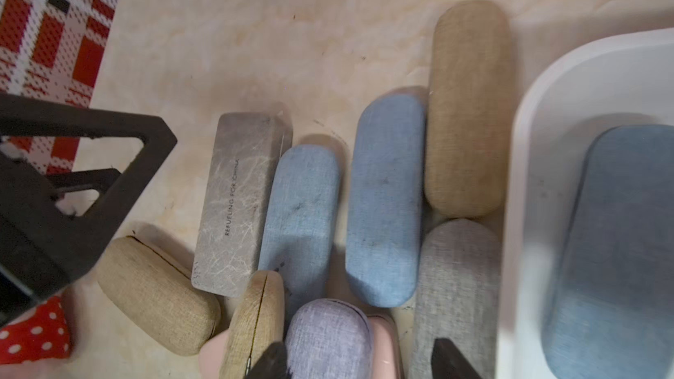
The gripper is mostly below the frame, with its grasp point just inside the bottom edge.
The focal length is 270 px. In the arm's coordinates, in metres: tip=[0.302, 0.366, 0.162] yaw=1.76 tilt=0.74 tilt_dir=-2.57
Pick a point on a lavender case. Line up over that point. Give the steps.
Lavender case: pixel (327, 370)
Where the gripper would land: (413, 311)
Offset right in the image ≈ -0.047 m
Offset up in the image ≈ -0.028 m
Image right, in the arm's axes = (cos(yaw), sin(yaw)) = (cos(1.76), sin(1.76)) = (-0.188, 0.982)
Image up, in the arm's axes = (-sin(yaw), cos(yaw)) = (-0.982, -0.188)
Move = offset right · image right + offset up · image up = -0.047 · (-0.188, 0.982) + (-0.028) · (-0.982, -0.188) = (0.036, -0.041) m
Target = tip + move = (0.302, 0.366) + (0.036, -0.041) = (0.338, 0.325) m
Length of the move = √(0.036² + (-0.041)²) = 0.055 m
Lined up before the move (within 0.02 m)? 0.055 ≥ 0.02, so no
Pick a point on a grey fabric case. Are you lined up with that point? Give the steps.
Grey fabric case: pixel (450, 290)
Where the gripper would land: (413, 311)
Offset right in the image ≈ 0.031 m
Offset up in the image ≈ 0.019 m
Image right, in the arm's axes = (cos(yaw), sin(yaw)) = (cos(1.76), sin(1.76)) = (-0.188, 0.982)
Image up, in the arm's axes = (-sin(yaw), cos(yaw)) = (-0.982, -0.188)
Move = offset right · image right + offset up · image up = 0.031 · (-0.188, 0.982) + 0.019 · (-0.982, -0.188) = (-0.024, 0.027) m
Target = tip + move = (0.302, 0.366) + (-0.024, 0.027) = (0.278, 0.393) m
Length of the move = √((-0.024)² + 0.027²) = 0.036 m
Lined up (within 0.02 m)? 0.036 ≥ 0.02, so no
